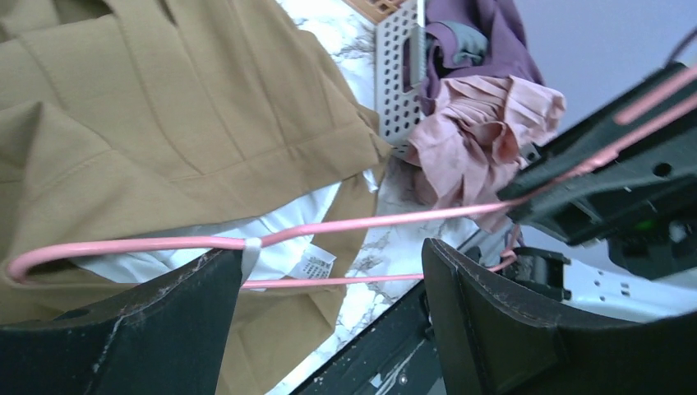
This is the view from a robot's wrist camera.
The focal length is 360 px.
**How much more distant from the viewpoint is the spot at pixel (350, 18) than the spot at pixel (141, 206)? (in inches)**
12.3

**Find the difference in distance from the camera, the spot at pixel (635, 257) versus the spot at pixel (199, 180). (in inches)**
2.8

**How far do you reckon the spot at pixel (635, 257) is from the spot at pixel (64, 148)? (in inches)**
15.6

**From the camera, how far is the spot at pixel (64, 148)? (in inches)**
5.9

**Would the spot at pixel (126, 357) be more than 2 inches from the camera in this shot? True or false?**
true

**How far away does the spot at pixel (431, 137) sit from the point where this was shot? (in inches)**
15.4

**Estimate the true distance between the spot at pixel (199, 180) and the spot at pixel (126, 357). (in inches)**
6.7

**What's the length of the vector from the spot at pixel (431, 137) to the spot at pixel (350, 18)? (in inches)**
8.4

